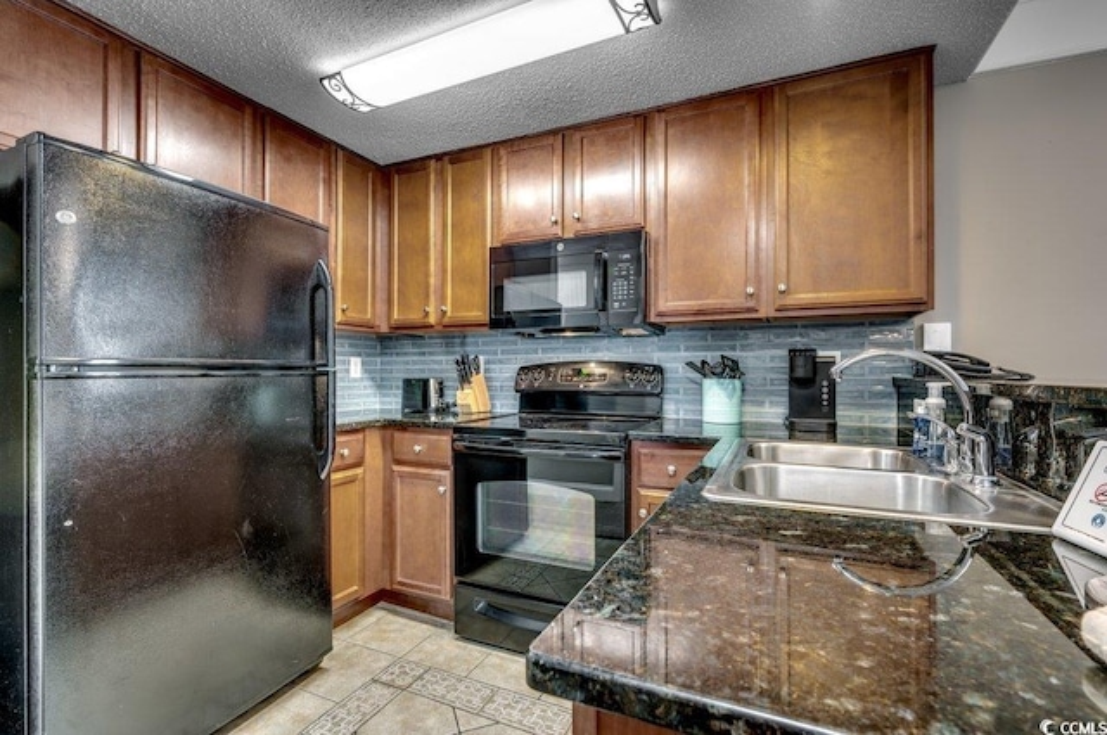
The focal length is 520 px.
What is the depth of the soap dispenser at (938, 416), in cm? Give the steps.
Endpoints: (935, 381), (935, 463)
True span: about 22.1 cm
Span in the image = 463 - 381 = 82 px
Depth = focal length * true span / span in the image = 520 * 22.1 / 82 = 140.1 cm
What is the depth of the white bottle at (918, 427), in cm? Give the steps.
Endpoints: (919, 398), (921, 457)
True span: about 17.2 cm
Span in the image = sqrt((921 - 919)^2 + (457 - 398)^2) = 59 px
Depth = focal length * true span / span in the image = 520 * 17.2 / 59 = 151.6 cm
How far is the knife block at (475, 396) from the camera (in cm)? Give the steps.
Endpoints: (474, 374), (474, 414)
True span: about 21.2 cm
Span in the image = 414 - 374 = 40 px
Depth = focal length * true span / span in the image = 520 * 21.2 / 40 = 275.6 cm
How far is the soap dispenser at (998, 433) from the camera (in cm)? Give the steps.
Endpoints: (1000, 395), (998, 469)
True span: about 17.3 cm
Span in the image = sqrt((1000 - 998)^2 + (469 - 395)^2) = 74 px
Depth = focal length * true span / span in the image = 520 * 17.3 / 74 = 121.6 cm
